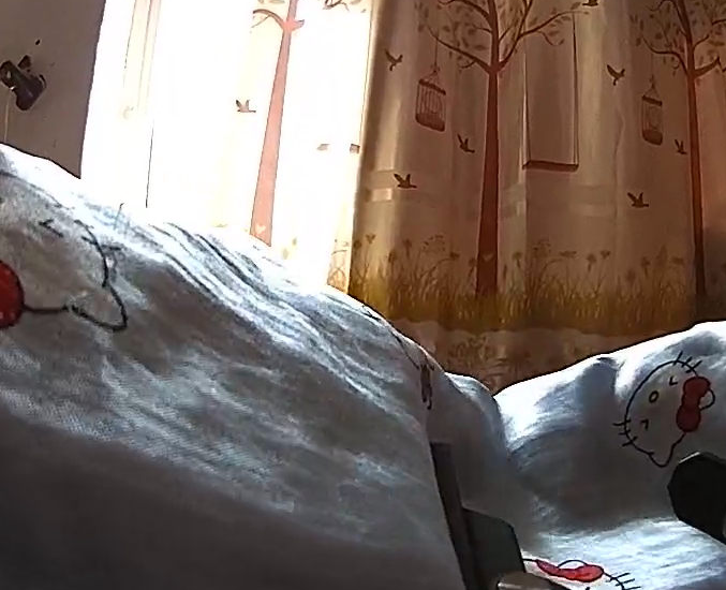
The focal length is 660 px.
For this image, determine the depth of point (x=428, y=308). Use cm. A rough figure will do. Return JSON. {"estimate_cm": 133}
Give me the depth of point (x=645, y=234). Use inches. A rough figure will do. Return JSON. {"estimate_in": 50}
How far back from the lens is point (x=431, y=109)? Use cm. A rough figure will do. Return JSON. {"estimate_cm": 136}
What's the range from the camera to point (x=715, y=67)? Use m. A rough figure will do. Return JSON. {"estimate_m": 1.36}
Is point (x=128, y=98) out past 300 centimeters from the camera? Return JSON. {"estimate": false}
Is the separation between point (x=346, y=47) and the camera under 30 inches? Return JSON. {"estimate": false}
